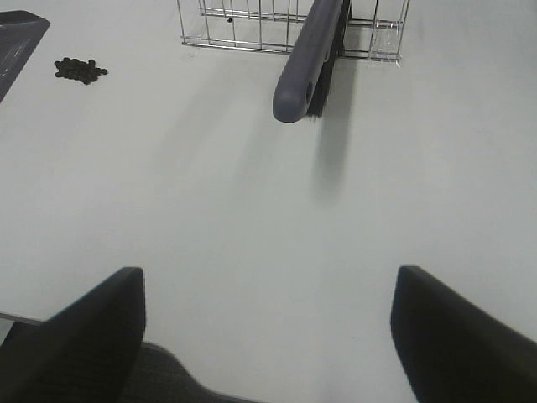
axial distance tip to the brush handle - 0.236 m
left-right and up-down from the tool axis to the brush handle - right: 0.029 m, up: 0.035 m
